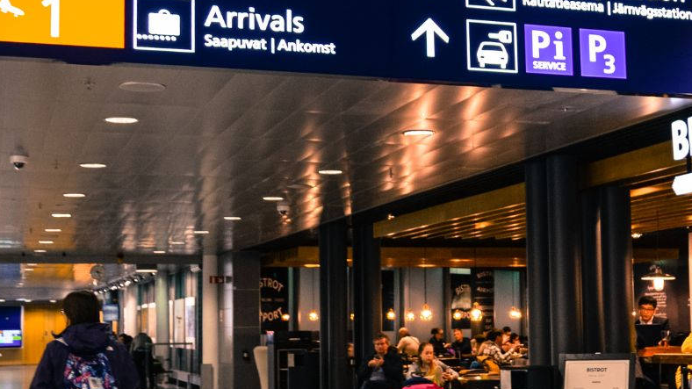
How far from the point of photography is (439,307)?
1164 inches

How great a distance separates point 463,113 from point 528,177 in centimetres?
218

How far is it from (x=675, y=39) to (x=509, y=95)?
10.1 ft

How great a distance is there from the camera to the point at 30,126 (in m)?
9.47

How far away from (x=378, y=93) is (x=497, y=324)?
22457mm

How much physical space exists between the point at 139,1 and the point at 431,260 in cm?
2062

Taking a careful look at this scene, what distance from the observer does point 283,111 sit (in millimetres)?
8748

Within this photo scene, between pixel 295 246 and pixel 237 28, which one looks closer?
pixel 237 28

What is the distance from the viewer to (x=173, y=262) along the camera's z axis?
2435 centimetres

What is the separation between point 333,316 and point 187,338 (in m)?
11.8

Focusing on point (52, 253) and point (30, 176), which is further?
point (52, 253)

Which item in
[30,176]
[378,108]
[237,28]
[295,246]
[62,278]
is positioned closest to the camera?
[237,28]

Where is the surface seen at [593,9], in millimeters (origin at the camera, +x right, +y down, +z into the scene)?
(998, -752, 4789)

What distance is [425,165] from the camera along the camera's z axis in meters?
11.7

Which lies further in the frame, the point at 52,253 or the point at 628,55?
the point at 52,253

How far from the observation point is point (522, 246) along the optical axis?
79.5 ft

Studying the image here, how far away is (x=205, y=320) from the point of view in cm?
2453

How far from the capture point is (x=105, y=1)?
4.38m

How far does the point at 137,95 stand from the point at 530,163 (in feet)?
12.8

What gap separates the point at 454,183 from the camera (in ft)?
43.2

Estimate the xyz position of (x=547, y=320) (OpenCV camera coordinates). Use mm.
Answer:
(1738, 1094, 10219)

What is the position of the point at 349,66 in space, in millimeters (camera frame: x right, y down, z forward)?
(17, -476, 4531)

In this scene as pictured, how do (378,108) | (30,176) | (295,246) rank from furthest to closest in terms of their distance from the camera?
(295,246)
(30,176)
(378,108)
